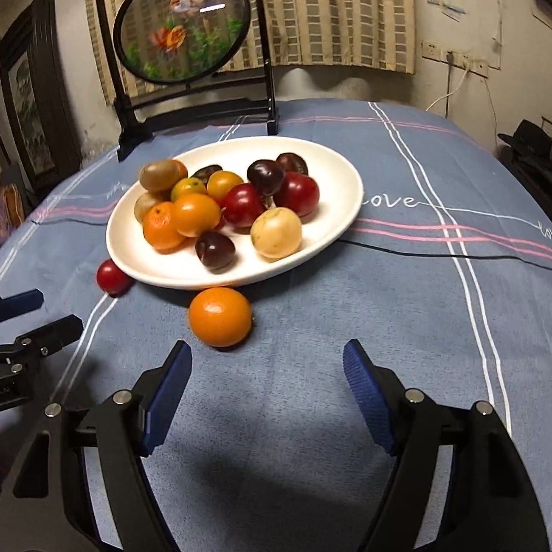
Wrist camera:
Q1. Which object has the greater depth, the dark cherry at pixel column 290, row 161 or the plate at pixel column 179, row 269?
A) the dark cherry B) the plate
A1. A)

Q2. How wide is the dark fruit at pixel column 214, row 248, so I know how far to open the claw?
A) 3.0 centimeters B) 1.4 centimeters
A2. A)

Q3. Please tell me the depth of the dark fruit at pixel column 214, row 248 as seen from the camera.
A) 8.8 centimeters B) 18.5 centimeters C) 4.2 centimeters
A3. B)

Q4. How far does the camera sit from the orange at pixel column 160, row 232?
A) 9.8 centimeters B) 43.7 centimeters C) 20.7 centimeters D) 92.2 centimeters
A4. C)

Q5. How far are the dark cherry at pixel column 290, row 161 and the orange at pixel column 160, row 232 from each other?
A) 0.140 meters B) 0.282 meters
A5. A)

